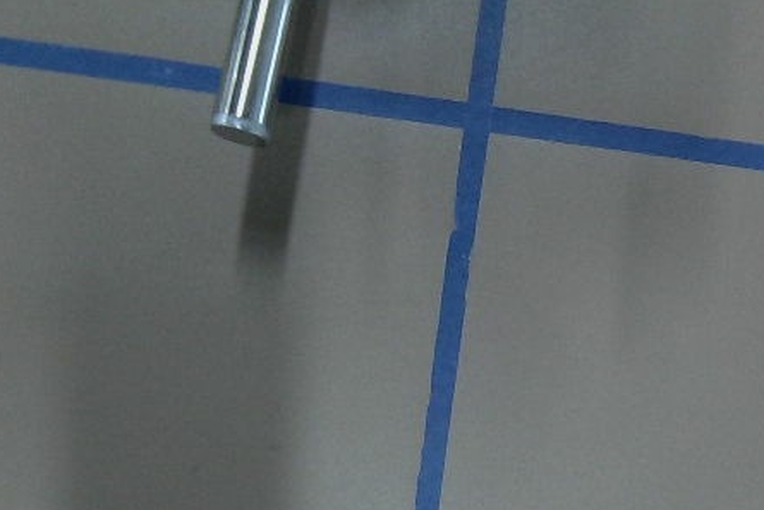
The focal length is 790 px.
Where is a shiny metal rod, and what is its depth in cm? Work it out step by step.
Position in the image: (248, 90)
Endpoints: (234, 41), (282, 50)
Size in pixels = sqrt((282 - 234)^2 + (50 - 41)^2) = 49 px
Actual size: about 1.5 cm
Depth = focal length * actual size / size in pixels = 790 * 1.5 / 49 = 24.2 cm
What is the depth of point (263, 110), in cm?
25.0
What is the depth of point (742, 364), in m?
0.323
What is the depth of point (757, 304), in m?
0.321
